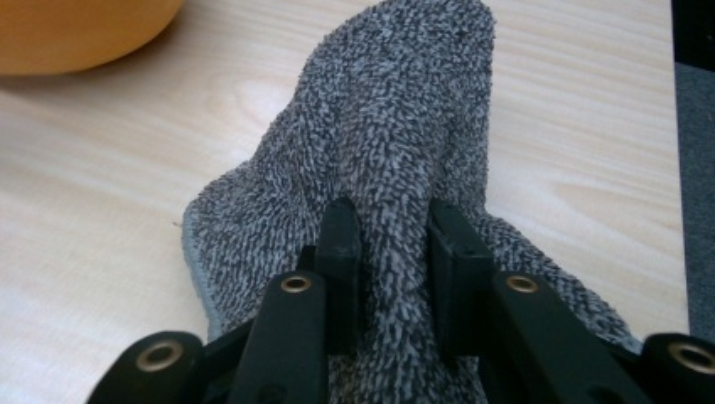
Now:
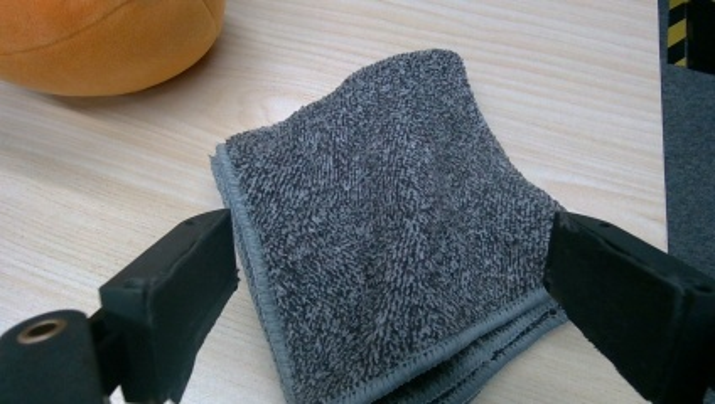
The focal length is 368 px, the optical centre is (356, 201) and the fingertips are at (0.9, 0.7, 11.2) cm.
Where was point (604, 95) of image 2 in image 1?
[615, 87]
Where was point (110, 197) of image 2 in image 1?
[49, 197]
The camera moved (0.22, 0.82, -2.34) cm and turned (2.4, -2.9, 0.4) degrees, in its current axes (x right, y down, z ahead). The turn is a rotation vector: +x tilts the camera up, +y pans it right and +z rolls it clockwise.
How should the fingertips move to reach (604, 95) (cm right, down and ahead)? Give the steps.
In image 1: (615, 87)
Lens distortion: small
Without the rotation = (615, 87) rotated by (-2.4, 2.9, -0.4) degrees = (640, 98)
Parallax in x = 640 - 604 = 36 px
Pixels from centre = 640 - 356 = 284 px
Depth = (focal length * move right - pixels from centre * move ahead) / parallax = (368 * 0.22 - 284 * (-2.34)) / 36 = (80.96 - (-664.56)) / 36 = 745.52 / 36 = 20.7 cm
Right of the camera ≈ 14.1 cm
Down from the camera ≈ -6.1 cm
From the fingertips = (right, down, depth) - fingertips = (14.1, -6.1, 20.7) - (0.9, 0.7, 11.2) = (13.2, -6.8, 9.5) cm
Between the fingers? no
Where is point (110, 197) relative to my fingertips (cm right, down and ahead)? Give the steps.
In image 1: (49, 197)
Lens distortion: small
Without the rotation = (49, 197) rotated by (-2.4, 2.9, -0.4) degrees = (79, 214)
Parallax in x = 79 - 110 = -31 px
Pixels from centre = 79 - 356 = -277 px
Depth = (focal length * move right - pixels from centre * move ahead) / parallax = (368 * 0.22 - (-277) * (-2.34)) / (-31) = (80.96 - 648.18) / (-31) = -567.22 / (-31) = 18.3 cm
Right of the camera ≈ -12.4 cm
Down from the camera ≈ -0.2 cm
From the fingertips = (right, down, depth) - fingertips = (-12.4, -0.2, 18.3) - (0.9, 0.7, 11.2) = (-13.3, -0.9, 7.1) cm
Between the fingers? no
